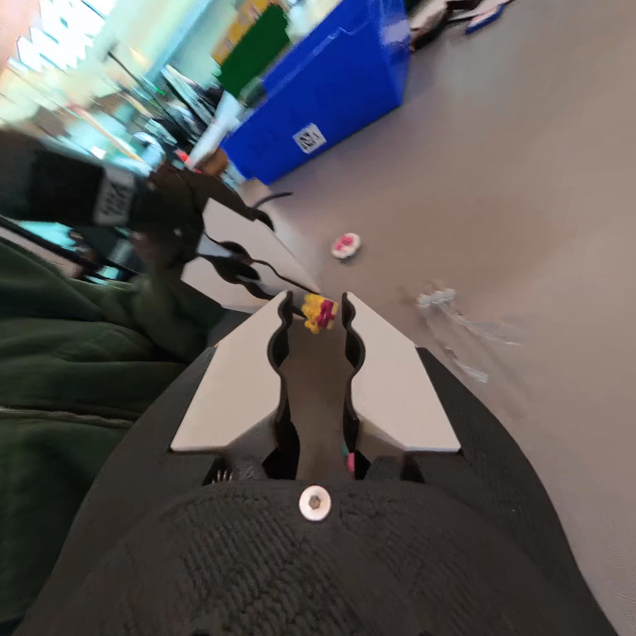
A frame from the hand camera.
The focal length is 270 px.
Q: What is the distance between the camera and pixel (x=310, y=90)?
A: about 344 millimetres
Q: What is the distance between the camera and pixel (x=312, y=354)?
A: about 218 millimetres
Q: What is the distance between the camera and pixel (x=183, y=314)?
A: about 333 millimetres
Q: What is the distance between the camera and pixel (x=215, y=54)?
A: about 890 millimetres
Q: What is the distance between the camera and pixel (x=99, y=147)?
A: about 4566 millimetres
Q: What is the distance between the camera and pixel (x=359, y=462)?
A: about 150 millimetres
